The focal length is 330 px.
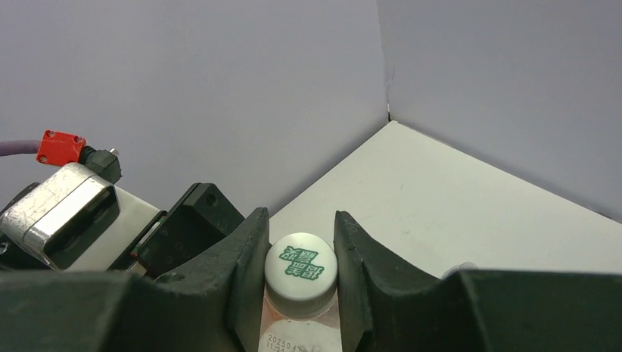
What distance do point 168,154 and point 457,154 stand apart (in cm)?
69.6

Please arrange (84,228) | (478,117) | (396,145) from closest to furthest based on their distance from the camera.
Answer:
1. (84,228)
2. (478,117)
3. (396,145)

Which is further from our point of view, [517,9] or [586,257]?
[586,257]

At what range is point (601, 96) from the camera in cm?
54.3

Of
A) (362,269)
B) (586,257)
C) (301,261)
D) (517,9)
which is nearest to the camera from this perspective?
(362,269)

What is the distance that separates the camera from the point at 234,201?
779mm

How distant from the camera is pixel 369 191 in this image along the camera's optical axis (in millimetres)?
849

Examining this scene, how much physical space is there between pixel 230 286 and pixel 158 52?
0.551m

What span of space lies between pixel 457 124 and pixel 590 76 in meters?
0.306

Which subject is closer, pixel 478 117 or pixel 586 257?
pixel 586 257

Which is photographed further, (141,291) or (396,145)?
(396,145)

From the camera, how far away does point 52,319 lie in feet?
0.100

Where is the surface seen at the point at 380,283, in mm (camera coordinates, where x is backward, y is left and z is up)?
(-67, -14, -22)

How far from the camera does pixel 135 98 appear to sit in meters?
0.533

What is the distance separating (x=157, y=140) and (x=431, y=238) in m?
0.592

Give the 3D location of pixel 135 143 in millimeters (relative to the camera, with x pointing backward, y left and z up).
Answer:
(-567, 307, 57)

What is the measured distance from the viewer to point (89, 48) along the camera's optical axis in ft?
1.517

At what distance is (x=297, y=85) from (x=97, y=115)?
1.303 feet

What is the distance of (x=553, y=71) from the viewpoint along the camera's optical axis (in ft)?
1.885

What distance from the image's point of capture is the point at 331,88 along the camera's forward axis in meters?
0.804

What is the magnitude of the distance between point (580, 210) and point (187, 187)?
81.9 centimetres

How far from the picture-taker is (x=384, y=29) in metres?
0.809

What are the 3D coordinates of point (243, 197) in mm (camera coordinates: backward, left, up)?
(-790, 163, -53)
